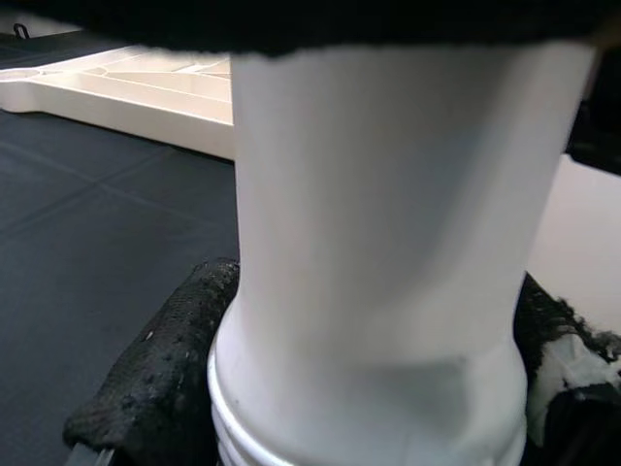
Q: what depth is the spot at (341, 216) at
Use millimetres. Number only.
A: 55
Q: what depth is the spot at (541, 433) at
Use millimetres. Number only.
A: 60
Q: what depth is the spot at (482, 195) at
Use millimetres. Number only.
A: 52
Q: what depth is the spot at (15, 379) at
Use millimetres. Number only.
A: 181
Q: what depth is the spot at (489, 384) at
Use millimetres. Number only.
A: 61
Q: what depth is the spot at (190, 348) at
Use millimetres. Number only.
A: 61
